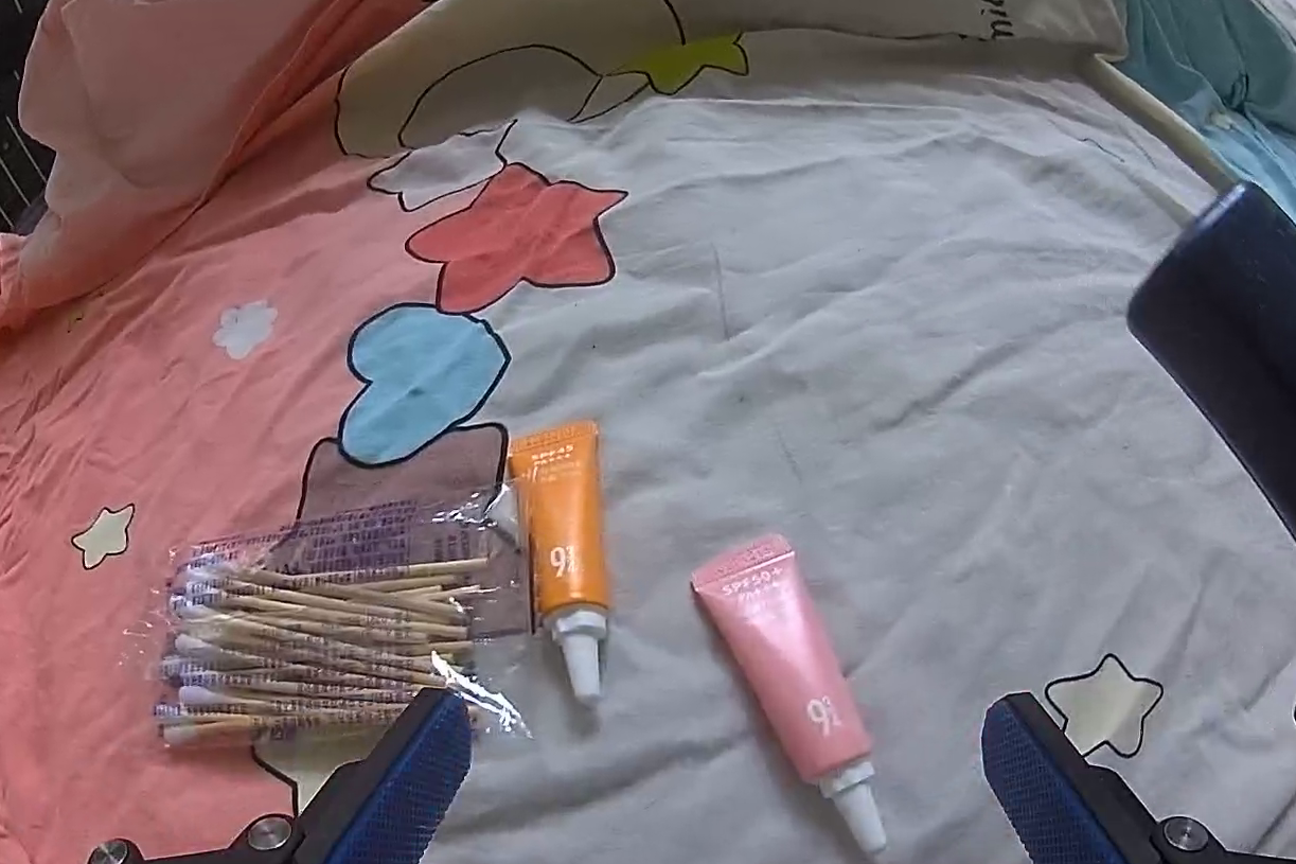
Query: If this image had been mistakenly mirrored left-to-right, on which side of the pink tube at <786, 664> would the orange tube at <565, 536> appear, right or left?
Result: right
Query: If this photo were flipped left-to-right, would the orange tube at <565, 536> appear to the right or left of the pink tube at <786, 664>?
Result: right
